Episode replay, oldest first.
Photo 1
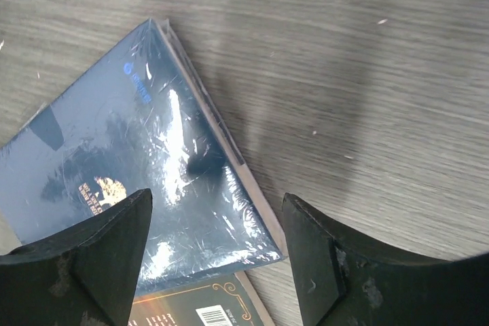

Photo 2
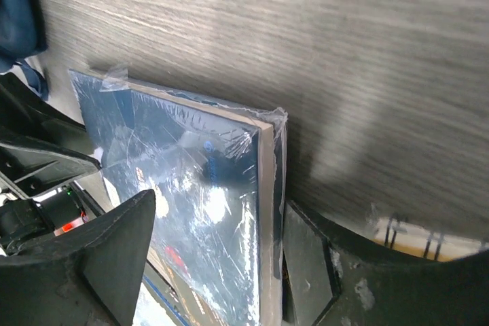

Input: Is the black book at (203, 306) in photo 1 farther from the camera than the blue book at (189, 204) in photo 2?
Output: Yes
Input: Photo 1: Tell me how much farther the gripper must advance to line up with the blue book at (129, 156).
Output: 34 mm
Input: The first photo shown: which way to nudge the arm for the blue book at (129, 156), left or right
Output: Left
